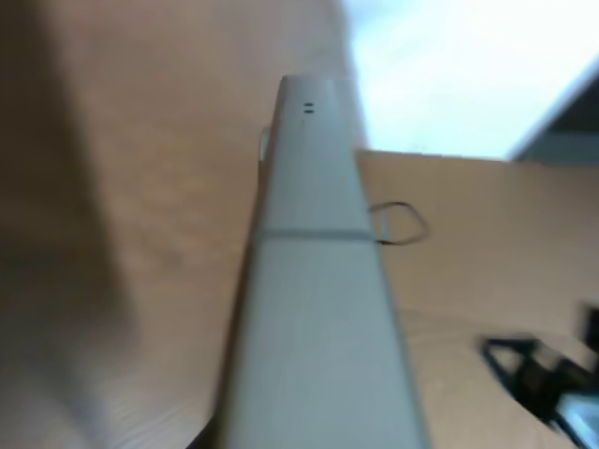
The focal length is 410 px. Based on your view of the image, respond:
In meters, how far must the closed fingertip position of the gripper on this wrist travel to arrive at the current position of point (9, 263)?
0.094

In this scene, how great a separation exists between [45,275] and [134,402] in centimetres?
9.0

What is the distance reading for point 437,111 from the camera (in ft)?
2.720

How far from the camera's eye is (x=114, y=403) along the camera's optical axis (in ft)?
0.584

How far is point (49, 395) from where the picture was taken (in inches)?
5.59

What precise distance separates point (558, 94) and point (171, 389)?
76.5 centimetres

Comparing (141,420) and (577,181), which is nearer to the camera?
(141,420)

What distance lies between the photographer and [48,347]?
5.48 inches

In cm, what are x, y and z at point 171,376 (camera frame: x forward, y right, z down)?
(22.4, -7.1, 8.4)

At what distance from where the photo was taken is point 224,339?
0.291 meters

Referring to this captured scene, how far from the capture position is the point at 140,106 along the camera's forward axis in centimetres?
17.1

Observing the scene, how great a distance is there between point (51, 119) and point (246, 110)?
0.531ft

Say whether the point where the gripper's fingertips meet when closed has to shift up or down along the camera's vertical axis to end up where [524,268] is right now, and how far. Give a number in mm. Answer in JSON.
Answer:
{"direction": "down", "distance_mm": 76}

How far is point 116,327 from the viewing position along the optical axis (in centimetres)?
17.3

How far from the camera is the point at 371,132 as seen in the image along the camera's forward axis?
1018 millimetres

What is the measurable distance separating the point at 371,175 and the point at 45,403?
1.057 m

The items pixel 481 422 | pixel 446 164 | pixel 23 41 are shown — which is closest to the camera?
pixel 23 41

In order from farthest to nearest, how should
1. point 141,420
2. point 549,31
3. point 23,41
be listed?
point 549,31 > point 141,420 > point 23,41

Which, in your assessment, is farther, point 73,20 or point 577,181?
point 577,181

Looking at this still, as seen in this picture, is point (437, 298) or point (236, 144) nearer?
point (236, 144)

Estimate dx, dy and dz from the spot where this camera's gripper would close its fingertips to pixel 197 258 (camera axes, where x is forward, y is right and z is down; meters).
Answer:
(0.143, -0.060, -0.014)

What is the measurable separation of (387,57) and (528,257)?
656mm

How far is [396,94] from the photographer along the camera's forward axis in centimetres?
77.6

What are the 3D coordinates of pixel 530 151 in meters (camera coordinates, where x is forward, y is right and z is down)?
(1.051, 0.609, -0.192)

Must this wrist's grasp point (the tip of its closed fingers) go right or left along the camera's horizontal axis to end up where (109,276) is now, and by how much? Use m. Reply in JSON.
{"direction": "left", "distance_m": 0.078}

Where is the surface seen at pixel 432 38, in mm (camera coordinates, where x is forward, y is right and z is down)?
(574, 190, -267)

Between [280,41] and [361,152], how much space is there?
2.765 ft
